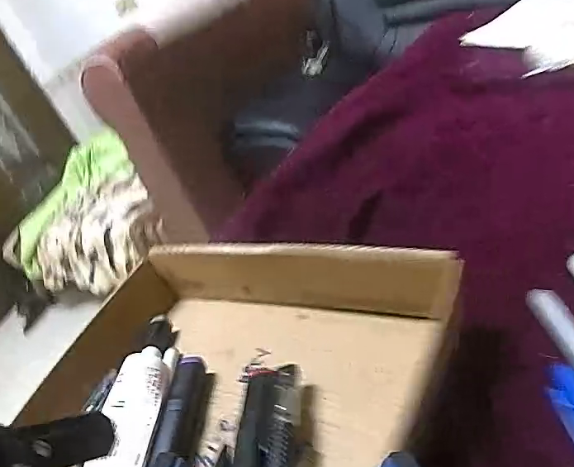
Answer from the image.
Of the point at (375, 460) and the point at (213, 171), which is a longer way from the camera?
point at (213, 171)
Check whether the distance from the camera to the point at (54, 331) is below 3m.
Yes
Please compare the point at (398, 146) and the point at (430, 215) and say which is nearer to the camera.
point at (430, 215)
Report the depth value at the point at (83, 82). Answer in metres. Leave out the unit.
1.27
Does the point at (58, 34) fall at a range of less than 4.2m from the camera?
Yes
